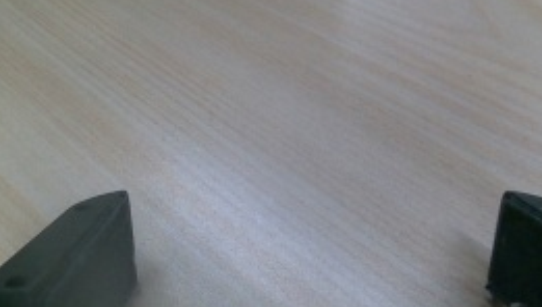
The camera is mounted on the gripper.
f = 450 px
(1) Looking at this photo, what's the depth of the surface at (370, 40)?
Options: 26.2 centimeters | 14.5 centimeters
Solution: 14.5 centimeters
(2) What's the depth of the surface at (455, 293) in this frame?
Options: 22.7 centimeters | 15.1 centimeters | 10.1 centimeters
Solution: 10.1 centimeters
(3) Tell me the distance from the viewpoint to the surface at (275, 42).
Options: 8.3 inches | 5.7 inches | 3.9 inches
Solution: 5.7 inches
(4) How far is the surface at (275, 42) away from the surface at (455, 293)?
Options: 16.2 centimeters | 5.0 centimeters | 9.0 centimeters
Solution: 9.0 centimeters
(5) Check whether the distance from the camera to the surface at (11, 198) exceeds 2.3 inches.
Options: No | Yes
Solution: Yes
